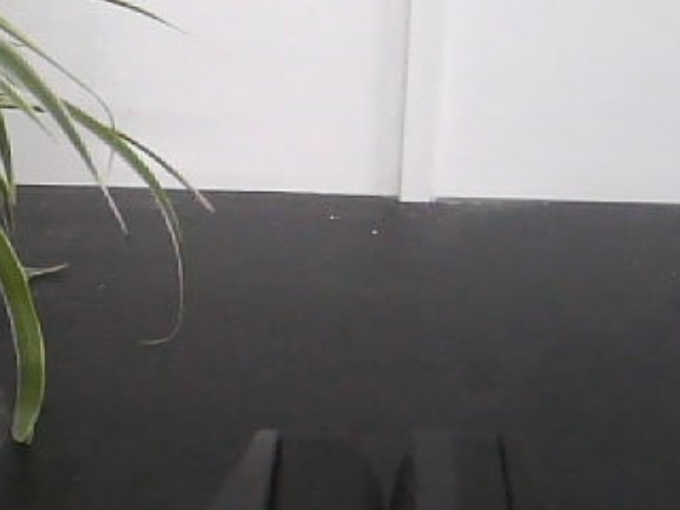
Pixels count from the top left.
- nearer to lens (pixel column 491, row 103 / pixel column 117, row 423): Pixel column 117, row 423
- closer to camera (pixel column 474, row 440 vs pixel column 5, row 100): Pixel column 474, row 440
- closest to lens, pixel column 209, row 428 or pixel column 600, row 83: Pixel column 209, row 428
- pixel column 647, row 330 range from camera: 60.1 cm
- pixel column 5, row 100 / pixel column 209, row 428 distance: 17.0 cm
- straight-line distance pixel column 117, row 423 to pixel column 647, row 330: 30.3 cm
